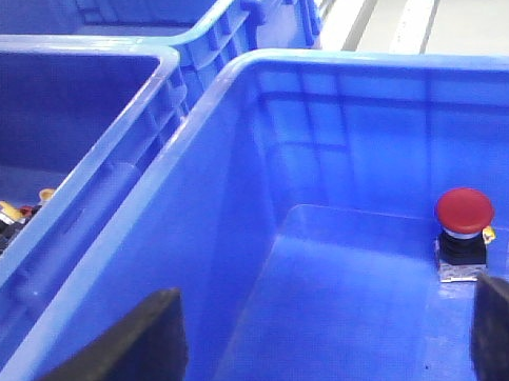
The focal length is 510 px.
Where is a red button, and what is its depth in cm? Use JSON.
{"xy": [464, 209], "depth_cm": 34.5}
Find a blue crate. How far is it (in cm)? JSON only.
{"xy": [284, 209], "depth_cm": 45.3}
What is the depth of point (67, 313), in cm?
23.7
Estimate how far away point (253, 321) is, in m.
0.39
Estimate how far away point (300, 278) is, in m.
0.41
